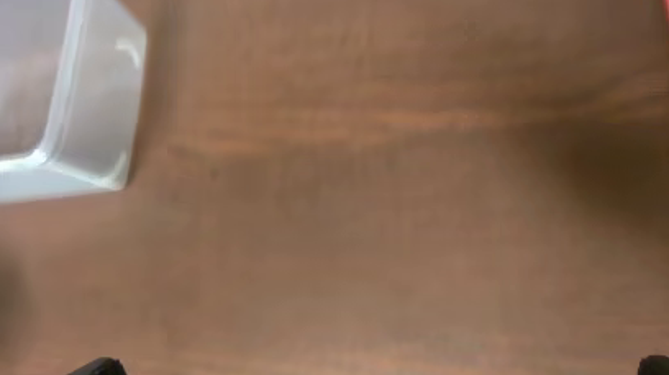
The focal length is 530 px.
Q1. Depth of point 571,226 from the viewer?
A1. ~34.8 centimetres

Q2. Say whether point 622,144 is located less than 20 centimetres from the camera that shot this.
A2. No

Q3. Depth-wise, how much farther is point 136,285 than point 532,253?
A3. ~8.9 centimetres

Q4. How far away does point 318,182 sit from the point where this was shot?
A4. ~41.9 centimetres

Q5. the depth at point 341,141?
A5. ~42.3 centimetres

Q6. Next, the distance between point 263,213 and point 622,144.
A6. ~26.9 centimetres

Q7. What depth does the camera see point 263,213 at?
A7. ~42.5 centimetres

